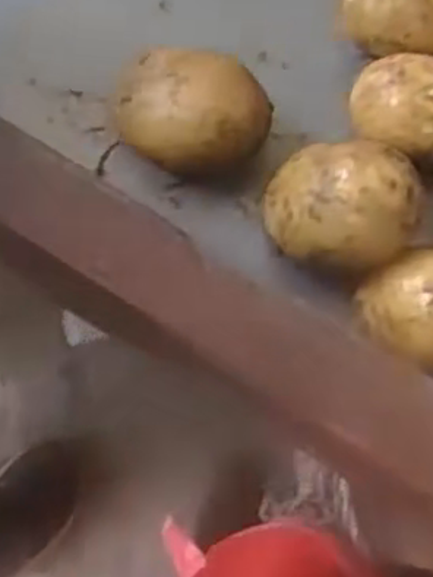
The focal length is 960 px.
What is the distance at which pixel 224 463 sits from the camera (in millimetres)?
1021

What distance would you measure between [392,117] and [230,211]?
7.9 cm

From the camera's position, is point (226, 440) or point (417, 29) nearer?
point (417, 29)

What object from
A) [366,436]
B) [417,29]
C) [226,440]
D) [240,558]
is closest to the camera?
[366,436]

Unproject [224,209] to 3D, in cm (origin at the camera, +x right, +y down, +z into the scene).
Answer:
(0.3, -3.4, 40.2)

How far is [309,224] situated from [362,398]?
0.07 m

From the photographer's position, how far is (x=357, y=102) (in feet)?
1.23

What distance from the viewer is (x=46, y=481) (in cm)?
98.7

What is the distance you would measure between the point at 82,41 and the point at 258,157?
105 mm

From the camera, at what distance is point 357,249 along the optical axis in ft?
1.15

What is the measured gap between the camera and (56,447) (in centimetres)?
101.0

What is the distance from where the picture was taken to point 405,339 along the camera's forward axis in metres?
0.35

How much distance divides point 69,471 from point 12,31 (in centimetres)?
64.9

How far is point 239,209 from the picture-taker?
1.314ft

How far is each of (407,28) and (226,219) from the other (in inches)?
4.28

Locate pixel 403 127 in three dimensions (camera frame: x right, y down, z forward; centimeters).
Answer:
(7.2, -6.2, 36.4)

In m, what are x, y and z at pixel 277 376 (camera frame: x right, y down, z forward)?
(0.021, 0.030, 0.334)

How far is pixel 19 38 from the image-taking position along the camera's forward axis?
0.42 metres

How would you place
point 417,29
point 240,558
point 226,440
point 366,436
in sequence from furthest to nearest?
point 226,440, point 240,558, point 417,29, point 366,436

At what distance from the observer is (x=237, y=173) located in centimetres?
38.7

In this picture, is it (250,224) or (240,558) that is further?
(240,558)

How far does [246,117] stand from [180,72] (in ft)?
0.10
